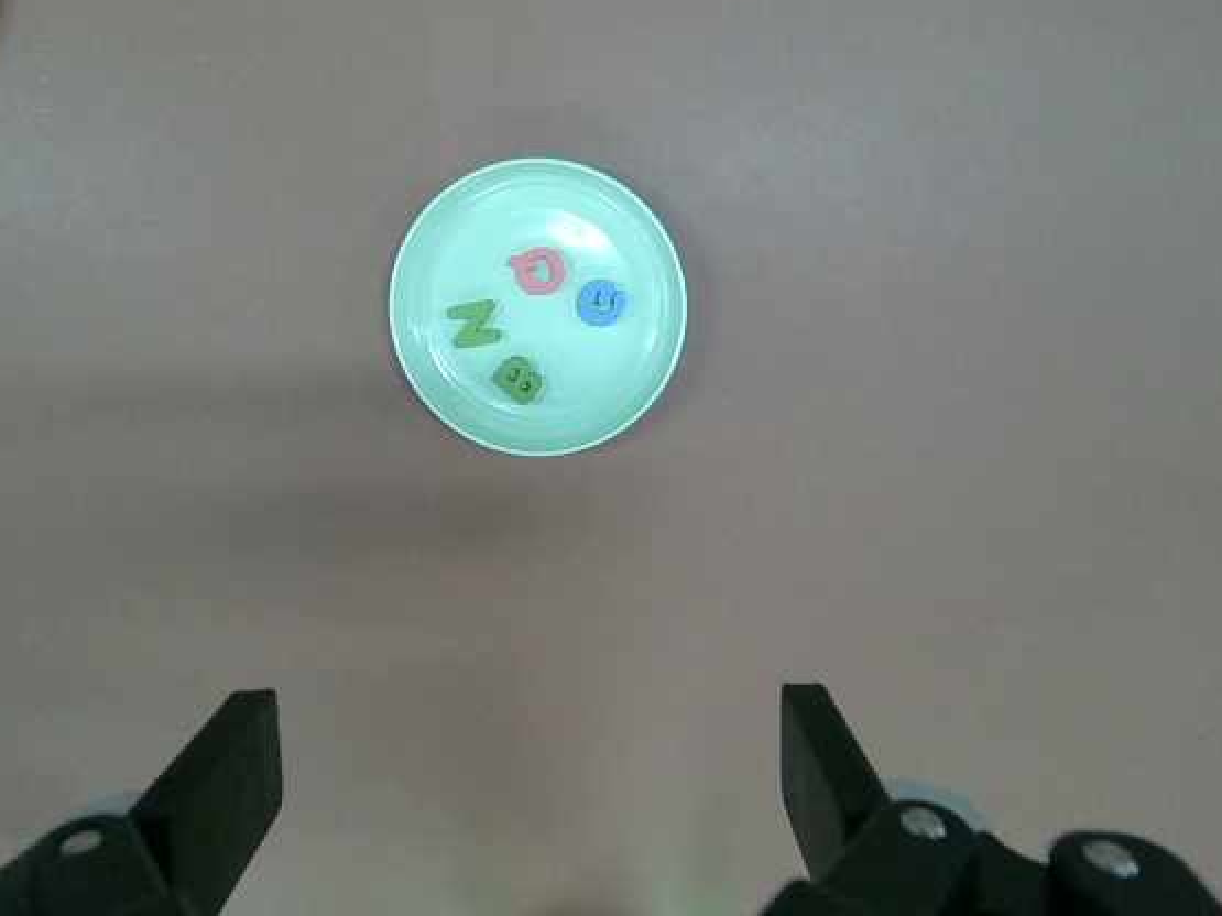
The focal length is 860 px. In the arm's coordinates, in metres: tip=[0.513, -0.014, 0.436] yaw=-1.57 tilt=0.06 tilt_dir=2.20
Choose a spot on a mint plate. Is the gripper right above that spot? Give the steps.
Mint plate: at (613, 395)
Spot straight below the gripper: (594, 383)
Offset right in the picture ≈ 0.013 m
Offset up in the picture ≈ -0.008 m
Picture right, in the arm's axes = (cos(yaw), sin(yaw)) = (cos(-1.57), sin(-1.57)) = (0.001, -1.000)
Picture up, in the arm's axes = (-sin(yaw), cos(yaw)) = (1.000, 0.001)
Move = offset right * picture right + offset up * picture up = 0.013 * (0.001, -1.000) + (-0.008) * (1.000, 0.001) = (-0.008, -0.013) m
Target = tip + move = (0.513, -0.014) + (-0.008, -0.013) = (0.505, -0.027) m
Length of the move = sqrt((-0.008)^2 + (-0.013)^2) = 0.015 m
Lined up (within 0.02 m)? 0.015 < 0.02, so yes
